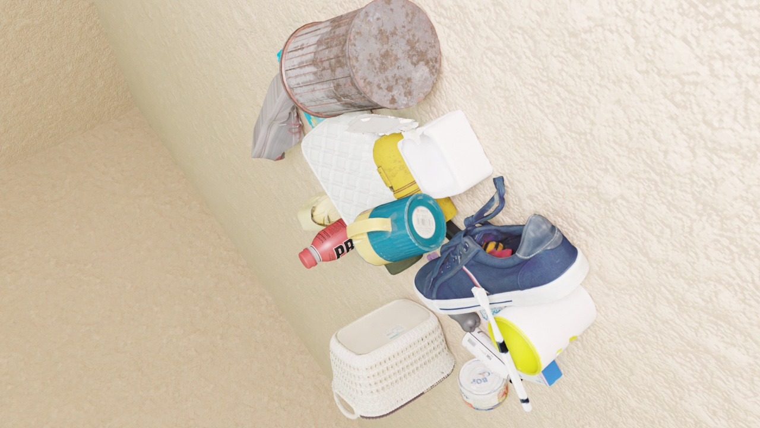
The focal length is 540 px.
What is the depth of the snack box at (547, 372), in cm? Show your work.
Opposite edges: (480, 313), (554, 383)
Physical span across the view ≈ 15.4 cm
Span in the image = sqrt((554 - 480)^2 + (383 - 313)^2) = 102 px
Distance from the camera = focal length * physical span / span in the image = 540 * 15.4 / 102 = 81.5 cm
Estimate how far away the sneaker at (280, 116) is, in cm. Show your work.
Opposite edges: (280, 74), (251, 155)
Physical span across the view ≈ 17.6 cm
Span in the image = sqrt((280 - 251)^2 + (155 - 74)^2) = 86 px
Distance from the camera = focal length * physical span / span in the image = 540 * 17.6 / 86 = 110.5 cm
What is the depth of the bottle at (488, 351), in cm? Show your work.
Opposite edges: (465, 333), (510, 378)
Physical span across the view ≈ 10.7 cm
Span in the image = sqrt((510 - 465)^2 + (378 - 333)^2) = 64 px
Distance from the camera = focal length * physical span / span in the image = 540 * 10.7 / 64 = 90.3 cm
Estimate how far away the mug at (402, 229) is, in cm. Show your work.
Opposite edges: (354, 245), (444, 215)
Physical span across the view ≈ 12.8 cm
Span in the image = sqrt((444 - 354)^2 + (245 - 215)^2) = 95 px
Distance from the camera = focal length * physical span / span in the image = 540 * 12.8 / 95 = 72.8 cm
